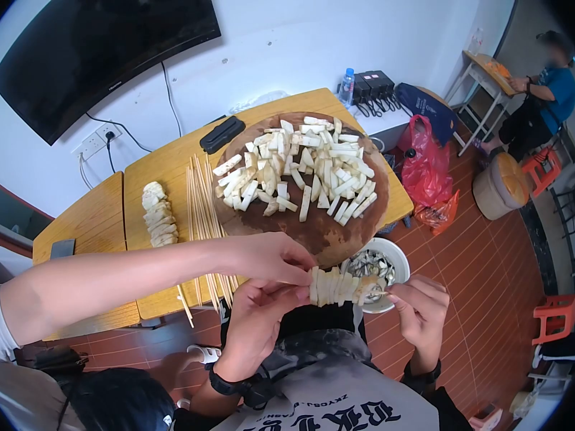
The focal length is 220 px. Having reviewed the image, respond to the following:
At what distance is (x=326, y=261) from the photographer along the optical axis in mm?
331

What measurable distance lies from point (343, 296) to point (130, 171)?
1.863 ft

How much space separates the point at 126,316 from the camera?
0.341 m

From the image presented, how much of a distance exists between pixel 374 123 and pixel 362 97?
5.55 inches

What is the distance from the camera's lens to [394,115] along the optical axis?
3.131ft

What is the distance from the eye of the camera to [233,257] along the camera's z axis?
206mm

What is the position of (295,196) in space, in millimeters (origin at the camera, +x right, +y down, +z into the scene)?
(13, -31, 369)

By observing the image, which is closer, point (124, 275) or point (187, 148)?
point (124, 275)

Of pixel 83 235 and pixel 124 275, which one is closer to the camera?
pixel 124 275

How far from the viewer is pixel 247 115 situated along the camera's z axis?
496mm

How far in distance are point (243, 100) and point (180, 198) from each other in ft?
1.949

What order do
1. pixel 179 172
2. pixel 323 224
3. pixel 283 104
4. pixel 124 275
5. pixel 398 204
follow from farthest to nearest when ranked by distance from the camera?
pixel 283 104 → pixel 179 172 → pixel 398 204 → pixel 323 224 → pixel 124 275

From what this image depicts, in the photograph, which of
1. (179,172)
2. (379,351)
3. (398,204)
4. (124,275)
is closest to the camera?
(124,275)

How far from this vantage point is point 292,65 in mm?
770

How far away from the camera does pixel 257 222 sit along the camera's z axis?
0.354 metres

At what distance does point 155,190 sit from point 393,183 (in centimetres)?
49.2

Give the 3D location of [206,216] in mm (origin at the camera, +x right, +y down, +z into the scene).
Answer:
(-157, 3, 411)

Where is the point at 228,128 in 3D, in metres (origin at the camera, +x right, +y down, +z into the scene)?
(-0.130, -0.195, 0.457)

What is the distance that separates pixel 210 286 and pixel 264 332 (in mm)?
166

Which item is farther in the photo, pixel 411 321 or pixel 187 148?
pixel 187 148

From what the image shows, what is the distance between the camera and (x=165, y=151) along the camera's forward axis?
1.565 ft

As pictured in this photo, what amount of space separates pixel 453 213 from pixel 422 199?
26.9 centimetres

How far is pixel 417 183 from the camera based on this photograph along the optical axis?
3.199 feet
